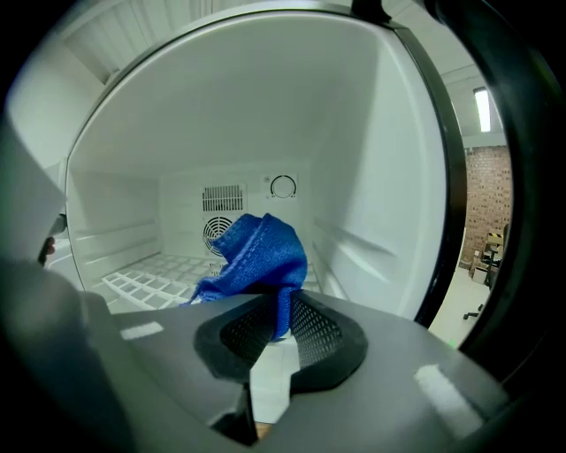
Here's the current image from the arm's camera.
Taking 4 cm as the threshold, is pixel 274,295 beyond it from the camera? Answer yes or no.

Yes.

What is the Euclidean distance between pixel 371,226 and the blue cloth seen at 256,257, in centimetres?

6.4 cm.

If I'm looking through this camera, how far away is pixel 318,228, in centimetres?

17.9 cm.

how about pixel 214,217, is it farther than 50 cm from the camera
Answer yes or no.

No.

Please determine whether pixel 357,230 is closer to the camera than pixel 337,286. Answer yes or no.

Yes.

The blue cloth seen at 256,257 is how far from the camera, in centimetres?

7.2 cm.

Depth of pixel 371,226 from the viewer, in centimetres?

6.2 cm.

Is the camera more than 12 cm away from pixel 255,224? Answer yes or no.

No.

